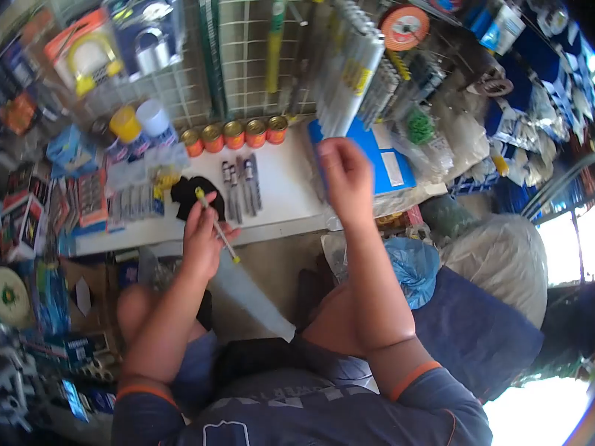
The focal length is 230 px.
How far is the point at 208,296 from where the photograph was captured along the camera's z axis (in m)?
0.79

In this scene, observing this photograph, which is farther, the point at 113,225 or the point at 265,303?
the point at 265,303

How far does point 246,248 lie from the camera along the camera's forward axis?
89.5cm

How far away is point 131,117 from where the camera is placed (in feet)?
1.14

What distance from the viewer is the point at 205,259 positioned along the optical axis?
0.36m

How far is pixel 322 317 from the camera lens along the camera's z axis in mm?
457

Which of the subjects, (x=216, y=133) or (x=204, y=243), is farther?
(x=216, y=133)

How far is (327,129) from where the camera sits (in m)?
0.43

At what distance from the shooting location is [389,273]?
33.4 centimetres

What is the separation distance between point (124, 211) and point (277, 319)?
645 millimetres

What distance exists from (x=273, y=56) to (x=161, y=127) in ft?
0.90

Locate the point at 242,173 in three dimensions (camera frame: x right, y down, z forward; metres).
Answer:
(-0.139, -0.126, 0.561)

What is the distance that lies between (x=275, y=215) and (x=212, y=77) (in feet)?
1.16

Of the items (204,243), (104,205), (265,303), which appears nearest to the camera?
(204,243)

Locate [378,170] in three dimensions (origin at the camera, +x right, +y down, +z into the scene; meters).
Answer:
(0.217, -0.138, 0.571)

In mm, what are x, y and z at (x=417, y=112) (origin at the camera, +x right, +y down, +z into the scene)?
(339, -305, 522)

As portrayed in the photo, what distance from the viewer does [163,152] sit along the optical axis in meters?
0.46

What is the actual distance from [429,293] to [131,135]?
95.5 cm

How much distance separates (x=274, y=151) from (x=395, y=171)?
1.110 ft

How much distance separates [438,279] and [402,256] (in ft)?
0.71

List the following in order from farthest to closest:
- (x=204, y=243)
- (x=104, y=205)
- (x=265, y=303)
(x=265, y=303)
(x=104, y=205)
(x=204, y=243)

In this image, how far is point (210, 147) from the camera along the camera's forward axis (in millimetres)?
549
